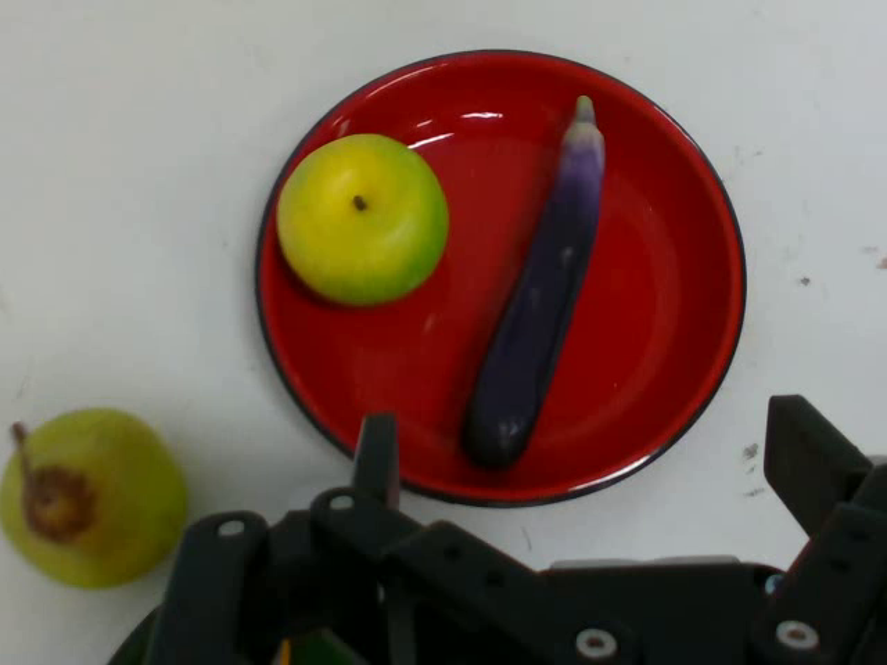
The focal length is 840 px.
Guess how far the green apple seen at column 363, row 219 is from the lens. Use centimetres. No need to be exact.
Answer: around 39 centimetres
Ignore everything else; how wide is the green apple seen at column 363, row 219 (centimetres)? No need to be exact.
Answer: around 8 centimetres
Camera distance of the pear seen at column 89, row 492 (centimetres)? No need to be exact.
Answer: around 33 centimetres
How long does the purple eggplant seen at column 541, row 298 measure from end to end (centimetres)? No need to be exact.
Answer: around 18 centimetres
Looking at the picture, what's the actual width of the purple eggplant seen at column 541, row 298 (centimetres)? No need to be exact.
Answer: around 3 centimetres
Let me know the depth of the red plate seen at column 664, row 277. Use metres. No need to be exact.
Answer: around 0.44 metres
